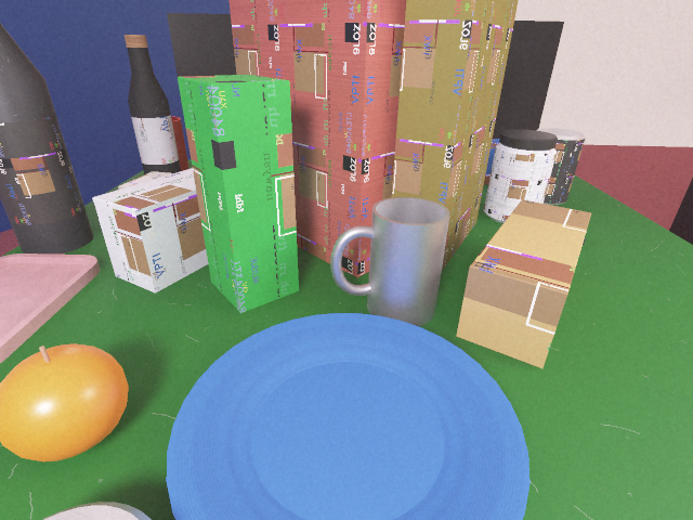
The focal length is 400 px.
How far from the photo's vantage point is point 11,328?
34.8 cm

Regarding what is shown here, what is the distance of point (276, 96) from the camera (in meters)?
0.317

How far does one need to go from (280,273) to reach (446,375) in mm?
181

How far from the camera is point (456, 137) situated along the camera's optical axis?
14.31 inches

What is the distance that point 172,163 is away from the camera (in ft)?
2.257

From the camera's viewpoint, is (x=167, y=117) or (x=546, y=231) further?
(x=167, y=117)

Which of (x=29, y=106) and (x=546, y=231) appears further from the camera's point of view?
(x=29, y=106)

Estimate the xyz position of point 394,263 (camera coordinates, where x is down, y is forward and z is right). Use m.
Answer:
(0.003, 0.336, 0.040)

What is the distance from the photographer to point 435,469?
239 mm

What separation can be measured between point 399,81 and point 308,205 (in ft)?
0.534

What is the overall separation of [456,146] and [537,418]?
23.7 centimetres

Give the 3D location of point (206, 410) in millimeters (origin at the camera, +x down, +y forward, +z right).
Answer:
(98, 262, -92)

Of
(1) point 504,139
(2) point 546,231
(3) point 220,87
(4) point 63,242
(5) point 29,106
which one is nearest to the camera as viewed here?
(3) point 220,87

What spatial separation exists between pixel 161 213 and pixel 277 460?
0.260m

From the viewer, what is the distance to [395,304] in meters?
0.354

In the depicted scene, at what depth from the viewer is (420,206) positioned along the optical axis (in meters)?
0.371

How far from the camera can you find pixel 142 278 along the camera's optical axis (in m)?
0.406

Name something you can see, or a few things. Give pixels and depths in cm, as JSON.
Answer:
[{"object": "box", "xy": [244, 183], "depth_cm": 32.8}, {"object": "plate", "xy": [347, 429], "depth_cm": 26.2}, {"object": "jar", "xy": [519, 171], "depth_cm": 53.7}]
